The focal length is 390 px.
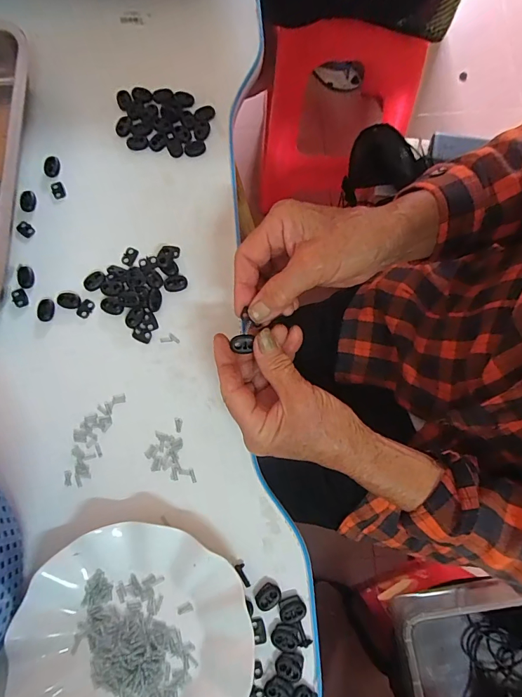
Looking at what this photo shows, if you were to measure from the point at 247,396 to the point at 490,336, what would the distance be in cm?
21.0

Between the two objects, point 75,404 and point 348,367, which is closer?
point 75,404

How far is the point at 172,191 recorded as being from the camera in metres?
0.413

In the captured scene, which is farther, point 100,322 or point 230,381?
point 100,322

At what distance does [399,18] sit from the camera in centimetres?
68.2

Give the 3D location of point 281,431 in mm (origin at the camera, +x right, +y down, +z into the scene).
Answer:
(15, 62, 282)

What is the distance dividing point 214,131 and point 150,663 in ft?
1.615

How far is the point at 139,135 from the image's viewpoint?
0.425 m

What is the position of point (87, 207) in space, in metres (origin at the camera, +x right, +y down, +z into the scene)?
(-0.175, -0.138, 0.411)

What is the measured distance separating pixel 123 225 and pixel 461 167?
0.306 meters

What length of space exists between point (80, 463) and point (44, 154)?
1.026ft

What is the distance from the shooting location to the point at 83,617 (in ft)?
0.977

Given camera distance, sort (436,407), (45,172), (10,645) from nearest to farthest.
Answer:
(10,645) < (436,407) < (45,172)

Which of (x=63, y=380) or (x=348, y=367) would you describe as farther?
(x=348, y=367)

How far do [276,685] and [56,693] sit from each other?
0.170 meters

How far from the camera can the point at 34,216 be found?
0.406 meters

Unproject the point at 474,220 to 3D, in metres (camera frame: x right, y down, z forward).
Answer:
(0.170, -0.099, 0.325)

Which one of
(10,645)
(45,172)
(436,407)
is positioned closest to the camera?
(10,645)

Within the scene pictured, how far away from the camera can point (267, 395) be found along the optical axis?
1.041 feet

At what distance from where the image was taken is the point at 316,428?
0.279 m

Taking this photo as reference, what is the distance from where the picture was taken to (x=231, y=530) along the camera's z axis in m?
0.321

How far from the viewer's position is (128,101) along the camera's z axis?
17.11 inches

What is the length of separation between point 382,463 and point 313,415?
6.8 cm
